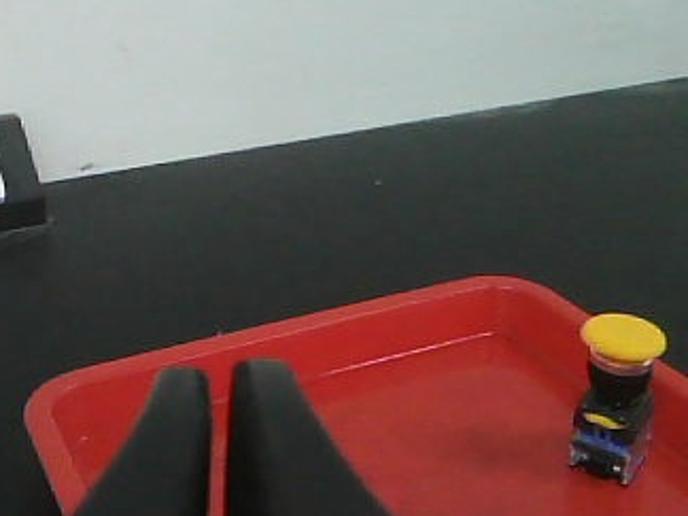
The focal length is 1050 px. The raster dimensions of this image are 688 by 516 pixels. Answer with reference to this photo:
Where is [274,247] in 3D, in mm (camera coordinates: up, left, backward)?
(8, 52, -795)

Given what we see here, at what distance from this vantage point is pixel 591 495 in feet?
1.79

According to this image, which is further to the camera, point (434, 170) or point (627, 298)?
point (434, 170)

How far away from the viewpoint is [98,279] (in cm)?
74.5

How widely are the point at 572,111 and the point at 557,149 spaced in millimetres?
116

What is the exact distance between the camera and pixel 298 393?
0.11 m

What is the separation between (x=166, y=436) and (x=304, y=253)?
2.268 ft

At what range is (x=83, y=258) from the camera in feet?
2.54

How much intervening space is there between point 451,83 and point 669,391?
0.55 metres

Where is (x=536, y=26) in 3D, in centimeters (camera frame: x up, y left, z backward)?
(23.8, -19.6, -109.1)

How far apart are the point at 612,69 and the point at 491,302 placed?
0.57 meters

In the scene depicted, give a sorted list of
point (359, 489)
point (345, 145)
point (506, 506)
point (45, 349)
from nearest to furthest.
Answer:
point (359, 489) → point (506, 506) → point (45, 349) → point (345, 145)

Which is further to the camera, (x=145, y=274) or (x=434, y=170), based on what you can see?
(x=434, y=170)

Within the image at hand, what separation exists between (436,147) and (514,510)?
517 mm

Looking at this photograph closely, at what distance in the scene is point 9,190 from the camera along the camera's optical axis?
2.654 ft

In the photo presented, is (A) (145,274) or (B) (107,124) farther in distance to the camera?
(B) (107,124)

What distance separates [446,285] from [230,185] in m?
0.29

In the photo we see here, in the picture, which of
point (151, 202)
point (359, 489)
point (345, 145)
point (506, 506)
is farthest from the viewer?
point (345, 145)

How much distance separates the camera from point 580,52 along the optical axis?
1133mm

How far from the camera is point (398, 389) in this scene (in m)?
0.62

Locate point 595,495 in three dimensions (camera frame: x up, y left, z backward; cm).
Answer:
(-11.5, -12.1, -54.6)

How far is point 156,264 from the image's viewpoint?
768 mm

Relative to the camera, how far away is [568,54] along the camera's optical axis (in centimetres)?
112.7
